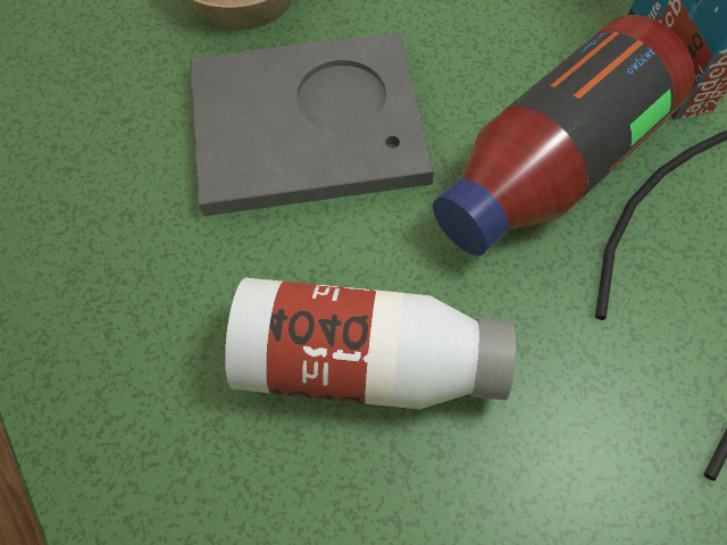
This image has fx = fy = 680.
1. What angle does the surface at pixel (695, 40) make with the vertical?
Approx. 0 deg.
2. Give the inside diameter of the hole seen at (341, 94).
Approx. 4.3 centimeters.
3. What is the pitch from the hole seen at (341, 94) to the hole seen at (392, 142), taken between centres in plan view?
Approx. 3.7 centimeters.
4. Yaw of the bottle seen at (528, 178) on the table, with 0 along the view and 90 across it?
Approx. 49 deg.
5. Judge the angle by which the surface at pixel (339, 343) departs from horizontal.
Approx. 19 deg.
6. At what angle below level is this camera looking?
Approx. 65 deg.
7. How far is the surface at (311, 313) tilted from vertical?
Approx. 83 deg.
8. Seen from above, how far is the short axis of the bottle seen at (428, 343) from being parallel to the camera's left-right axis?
Approx. 82 deg.
